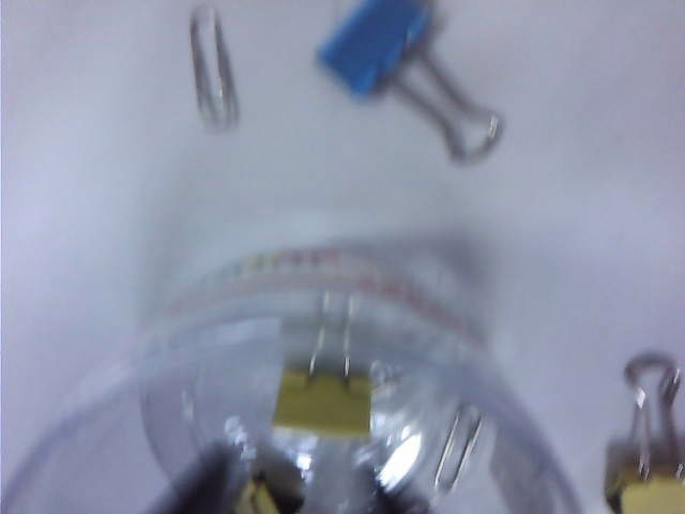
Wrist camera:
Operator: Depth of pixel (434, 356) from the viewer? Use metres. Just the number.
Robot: 0.138
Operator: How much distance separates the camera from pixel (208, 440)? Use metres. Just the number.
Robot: 0.144
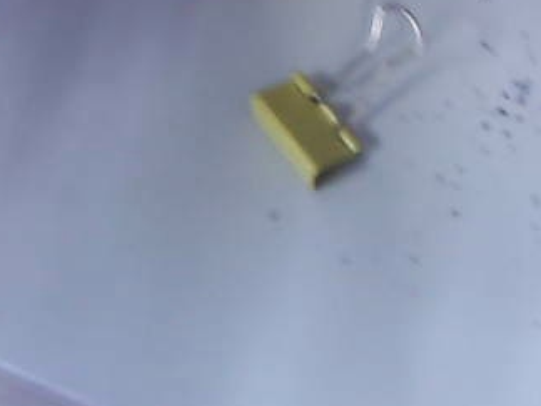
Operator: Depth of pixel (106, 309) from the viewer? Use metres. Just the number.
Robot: 0.201
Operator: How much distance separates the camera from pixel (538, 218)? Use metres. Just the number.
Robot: 0.184
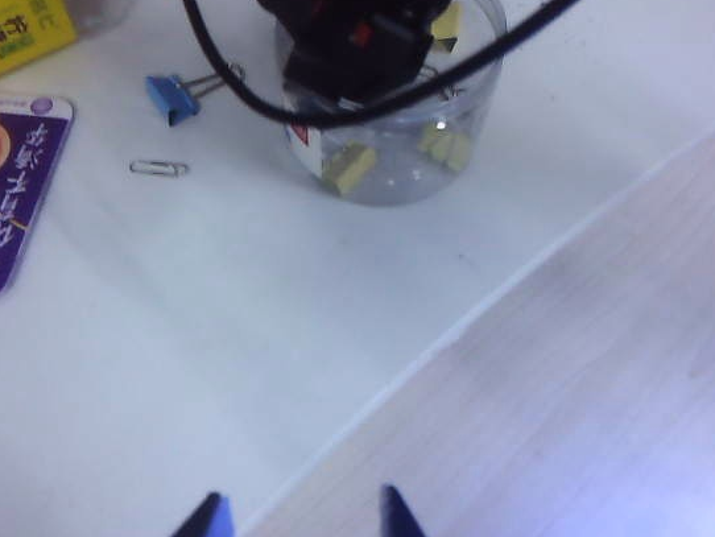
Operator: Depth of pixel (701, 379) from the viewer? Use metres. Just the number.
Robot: 0.321
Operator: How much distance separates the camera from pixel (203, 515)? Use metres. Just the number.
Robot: 0.087
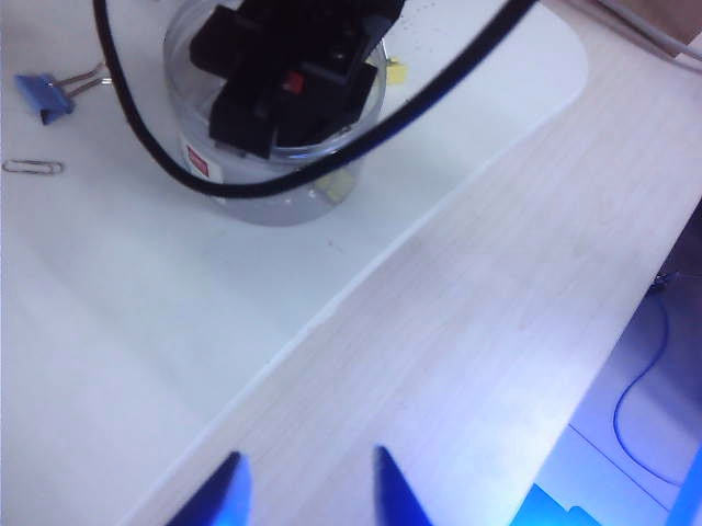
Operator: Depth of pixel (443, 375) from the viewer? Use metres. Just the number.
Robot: 0.312
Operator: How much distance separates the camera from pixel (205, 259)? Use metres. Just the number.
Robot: 0.249
